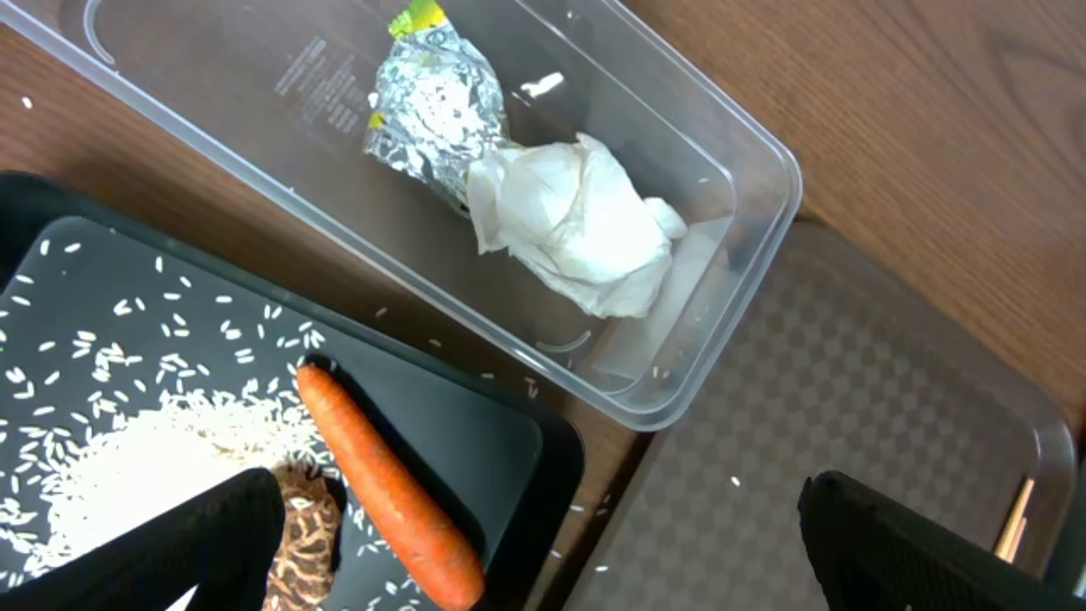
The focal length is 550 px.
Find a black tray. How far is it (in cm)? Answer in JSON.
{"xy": [492, 452], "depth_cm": 28.7}
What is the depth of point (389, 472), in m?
0.257
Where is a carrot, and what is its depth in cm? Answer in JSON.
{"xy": [435, 552], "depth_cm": 25.2}
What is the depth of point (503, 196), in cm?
25.8
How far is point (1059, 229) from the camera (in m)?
0.406
